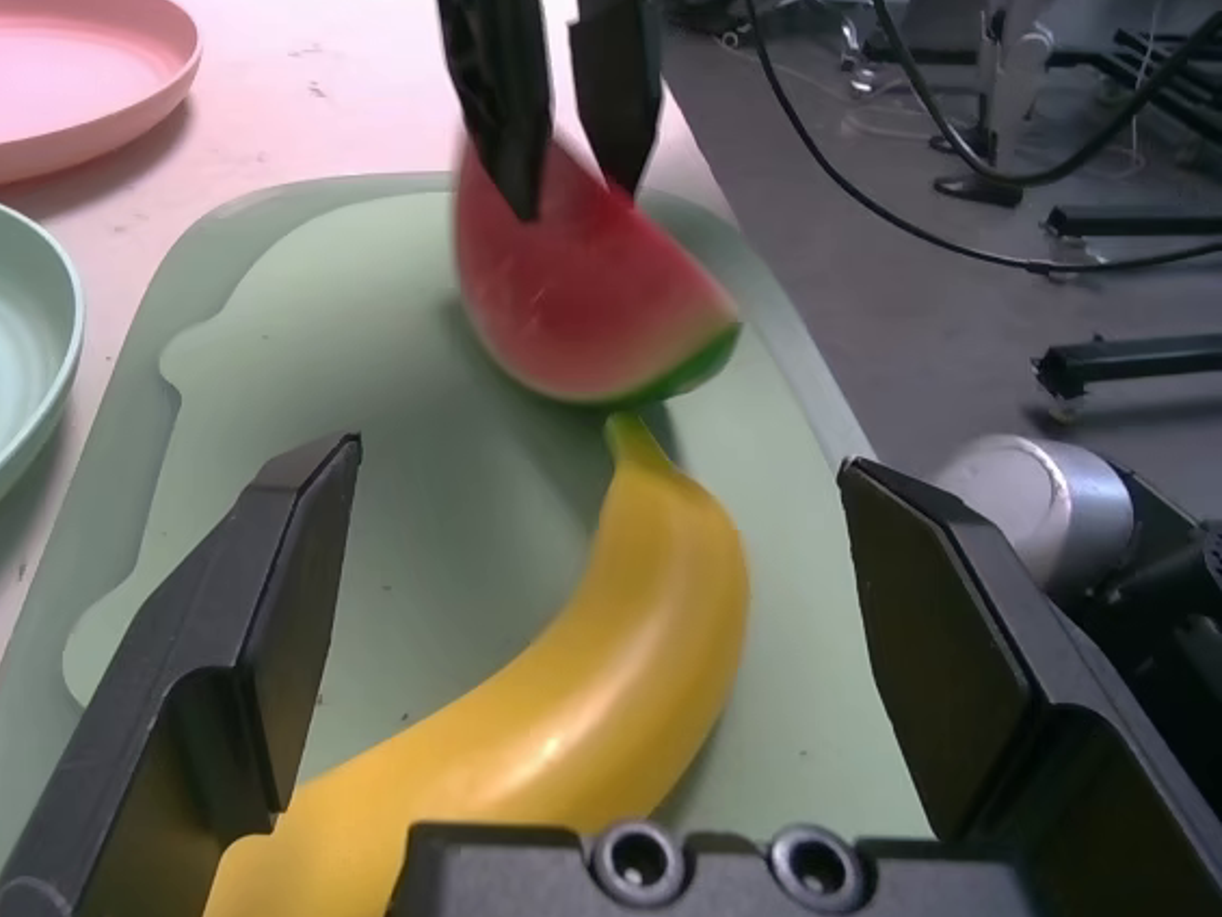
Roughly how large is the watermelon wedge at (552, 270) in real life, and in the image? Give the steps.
Actual span ≈ 8.8 cm
Edges: (459, 183), (681, 390)
Apparent span = √((681 − 459)² + (390 − 183)²) = 304 px
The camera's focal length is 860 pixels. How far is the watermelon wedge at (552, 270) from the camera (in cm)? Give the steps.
Distance from the camera = focal length × actual span / apparent span = 860 × 8.8 / 304 = 24.9 cm
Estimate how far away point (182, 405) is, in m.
0.246
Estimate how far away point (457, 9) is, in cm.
20.1
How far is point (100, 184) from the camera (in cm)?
33.2
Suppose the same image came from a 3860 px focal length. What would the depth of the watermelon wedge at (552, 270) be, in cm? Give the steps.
Distance from the camera = focal length × actual span / apparent span = 3860 × 8.8 / 304 = 111.7 cm
